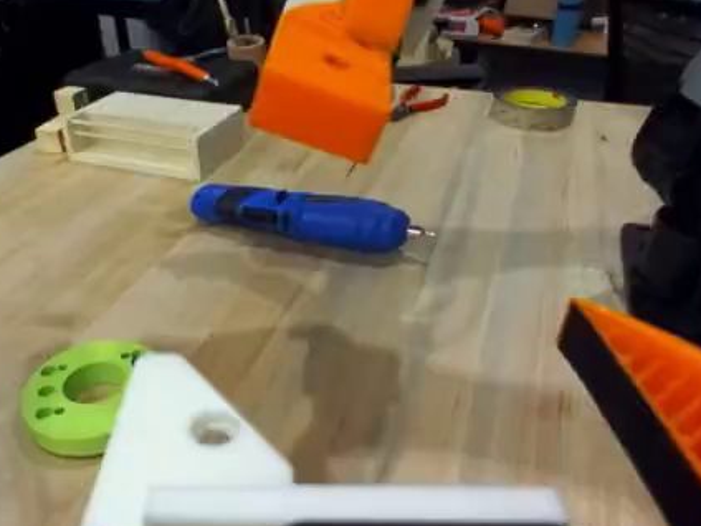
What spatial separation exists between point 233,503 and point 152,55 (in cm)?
85.5

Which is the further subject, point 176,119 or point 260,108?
point 176,119

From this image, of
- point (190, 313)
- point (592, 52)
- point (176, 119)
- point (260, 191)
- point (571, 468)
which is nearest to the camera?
point (571, 468)

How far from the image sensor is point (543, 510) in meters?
0.106

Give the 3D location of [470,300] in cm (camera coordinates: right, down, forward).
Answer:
(9.4, 3.0, 48.8)

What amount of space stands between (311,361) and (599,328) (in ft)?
0.846

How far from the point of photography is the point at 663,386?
0.191 m

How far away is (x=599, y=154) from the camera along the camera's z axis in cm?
74.1

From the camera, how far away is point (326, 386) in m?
0.400

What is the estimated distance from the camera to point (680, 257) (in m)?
0.447

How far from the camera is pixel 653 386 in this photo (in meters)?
0.193

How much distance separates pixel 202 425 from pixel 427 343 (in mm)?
321

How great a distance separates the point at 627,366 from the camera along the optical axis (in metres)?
0.196

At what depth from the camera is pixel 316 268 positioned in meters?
0.519

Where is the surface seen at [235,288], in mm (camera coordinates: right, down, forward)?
(-95, 21, 489)

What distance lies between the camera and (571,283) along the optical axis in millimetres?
513

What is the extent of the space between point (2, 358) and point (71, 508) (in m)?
0.152

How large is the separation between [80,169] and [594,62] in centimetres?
177.0

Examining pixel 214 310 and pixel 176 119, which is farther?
pixel 176 119

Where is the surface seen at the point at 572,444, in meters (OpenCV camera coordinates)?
(0.131, 0.107, 0.371)

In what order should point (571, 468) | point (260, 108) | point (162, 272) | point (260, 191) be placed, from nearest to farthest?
1. point (260, 108)
2. point (571, 468)
3. point (162, 272)
4. point (260, 191)

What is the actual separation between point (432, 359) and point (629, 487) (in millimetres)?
137
